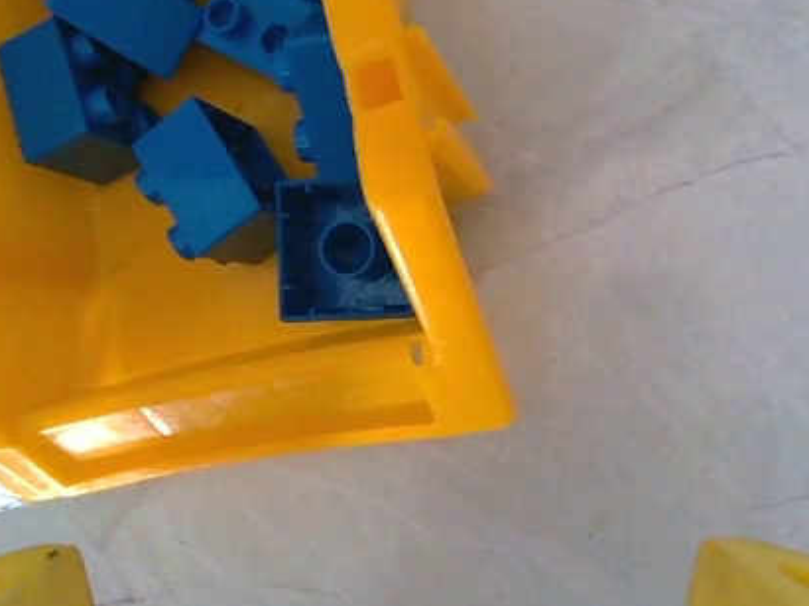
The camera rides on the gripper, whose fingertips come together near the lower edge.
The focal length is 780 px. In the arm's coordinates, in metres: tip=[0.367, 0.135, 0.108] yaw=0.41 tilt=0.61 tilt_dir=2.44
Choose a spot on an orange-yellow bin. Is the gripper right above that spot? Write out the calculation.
Orange-yellow bin: pixel (404, 211)
Going straight down, the gripper lands at: (504, 471)
Error right in the picture ≈ -0.003 m
Error up in the picture ≈ 0.049 m
Picture right, in the arm's axes = (cos(yaw), sin(yaw)) = (cos(0.41), sin(0.41)) = (0.917, 0.399)
Picture up, in the arm's axes = (-sin(yaw), cos(yaw)) = (-0.399, 0.917)
Move = error right × picture right + error up × picture up = -0.003 × (0.917, 0.399) + 0.049 × (-0.399, 0.917) = (-0.022, 0.044) m
New position = tip + move = (0.367, 0.135) + (-0.022, 0.044) = (0.345, 0.179) m
Distance to move = √((-0.022)² + 0.044²) = 0.049 m
Lined up (within 0.02 m)? 0.049 ≥ 0.02, so no
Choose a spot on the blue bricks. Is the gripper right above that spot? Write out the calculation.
Blue bricks: pixel (207, 172)
Going straight down, the gripper lands at: (504, 471)
Error right in the picture ≈ -0.057 m
Error up in the picture ≈ 0.069 m
Picture right, in the arm's axes = (cos(yaw), sin(yaw)) = (cos(0.41), sin(0.41)) = (0.917, 0.399)
Picture up, in the arm's axes = (-sin(yaw), cos(yaw)) = (-0.399, 0.917)
Move = error right × picture right + error up × picture up = -0.057 × (0.917, 0.399) + 0.069 × (-0.399, 0.917) = (-0.080, 0.041) m
New position = tip + move = (0.367, 0.135) + (-0.080, 0.041) = (0.287, 0.176) m
Distance to move = √((-0.080)² + 0.041²) = 0.090 m
Lined up (within 0.02 m)? 0.090 ≥ 0.02, so no
